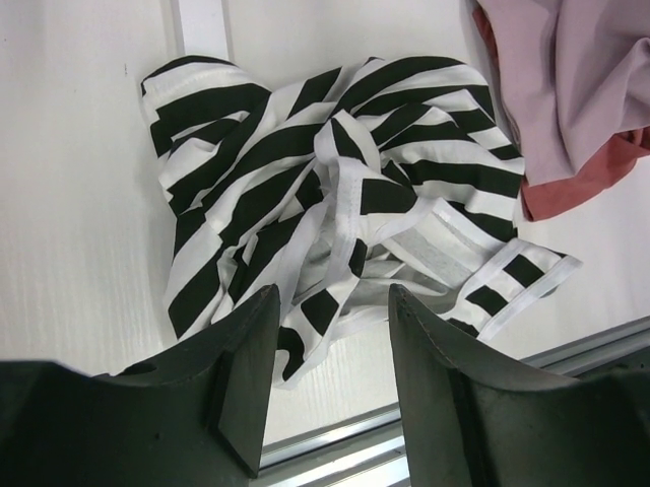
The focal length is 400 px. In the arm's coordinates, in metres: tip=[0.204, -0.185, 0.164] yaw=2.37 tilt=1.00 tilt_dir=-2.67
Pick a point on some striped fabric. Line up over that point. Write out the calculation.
Striped fabric: pixel (339, 185)
Where the gripper would land: (240, 280)
Gap right in the image ~ 0.028 m
Gap up in the image ~ 0.053 m
Image right, in the arm's axes = (cos(yaw), sin(yaw)) = (cos(2.37), sin(2.37)) = (-0.717, 0.697)
Image up, in the arm's axes = (-sin(yaw), cos(yaw)) = (-0.697, -0.717)
Move = gap right * image right + gap up * image up = 0.028 * (-0.717, 0.697) + 0.053 * (-0.697, -0.717) = (-0.057, -0.018) m
Target = tip + move = (0.204, -0.185) + (-0.057, -0.018) = (0.147, -0.203) m
Distance to move = sqrt((-0.057)**2 + (-0.018)**2) = 0.060 m
Lined up before moving (within 0.02 m)? 0.060 >= 0.02, so no
